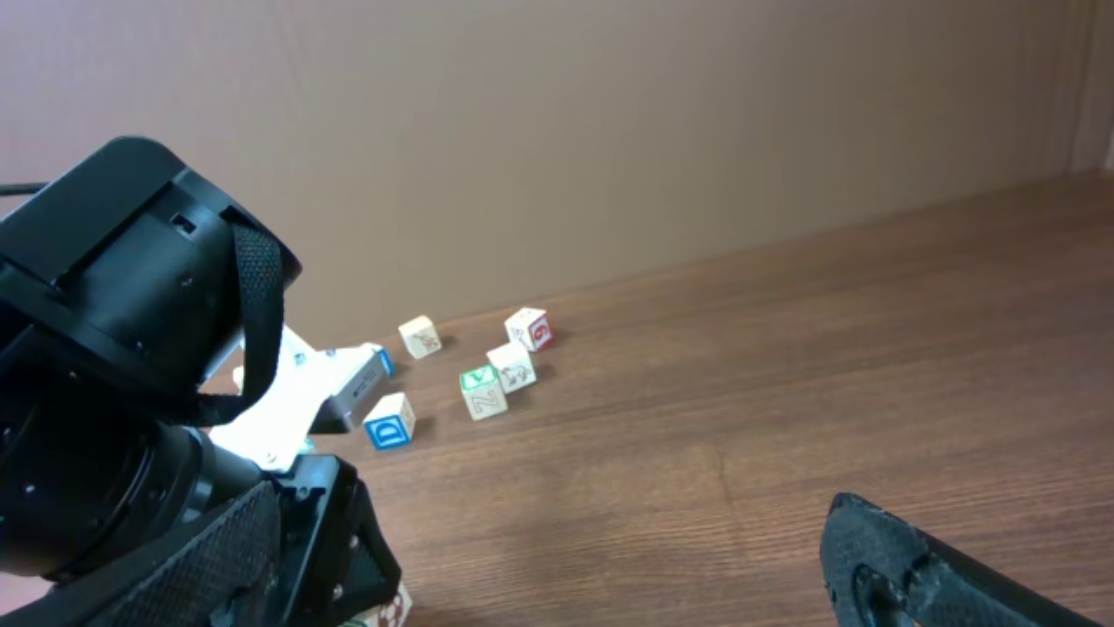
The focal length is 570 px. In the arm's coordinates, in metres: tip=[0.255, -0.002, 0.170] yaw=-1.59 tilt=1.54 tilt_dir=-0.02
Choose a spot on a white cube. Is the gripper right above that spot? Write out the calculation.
White cube: pixel (512, 363)
Going straight down, the gripper lands: below the picture
Error right in the picture ≈ -0.074 m
Error up in the picture ≈ 0.336 m
Picture right, in the arm's axes = (cos(yaw), sin(yaw)) = (cos(-1.59), sin(-1.59)) = (-0.019, -1.000)
Picture up, in the arm's axes = (-sin(yaw), cos(yaw)) = (1.000, -0.019)
Move = error right × picture right + error up × picture up = -0.074 × (-0.019, -1.000) + 0.336 × (1.000, -0.019) = (0.337, 0.068) m
New position = tip + move = (0.255, -0.002) + (0.337, 0.068) = (0.592, 0.066) m
Length of the move = √(0.337² + 0.068²) = 0.344 m
Lined up (within 0.02 m)? 0.344 ≥ 0.02, so no
